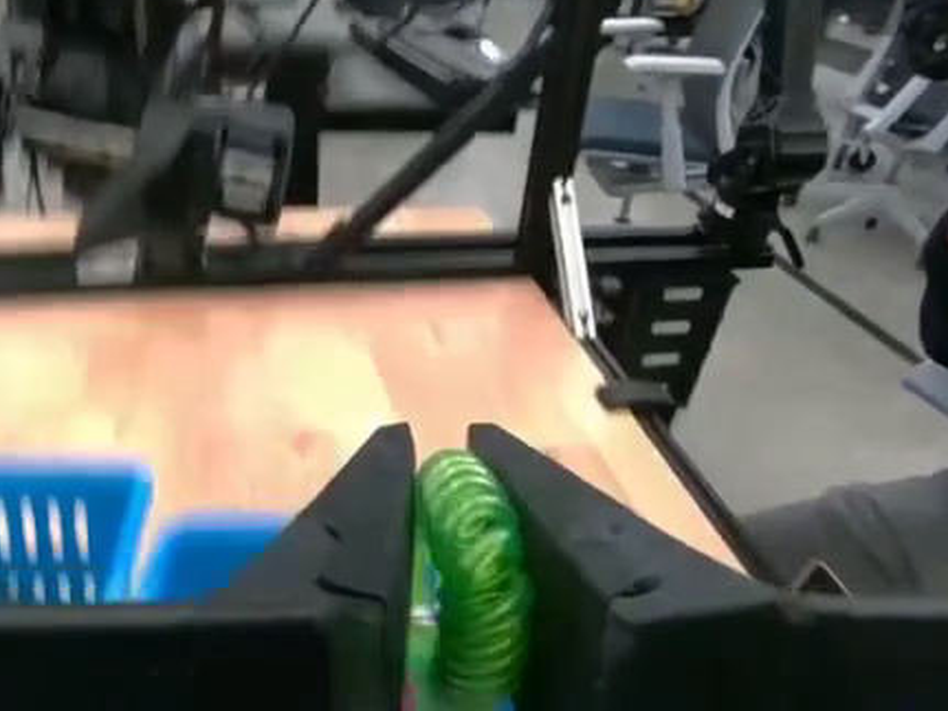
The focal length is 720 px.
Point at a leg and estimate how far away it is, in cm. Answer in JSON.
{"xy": [909, 536], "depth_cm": 65.6}
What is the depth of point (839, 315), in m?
2.324
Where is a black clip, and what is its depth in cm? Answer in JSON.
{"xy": [636, 395], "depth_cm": 55.7}
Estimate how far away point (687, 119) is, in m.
2.021
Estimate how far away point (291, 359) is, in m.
0.584
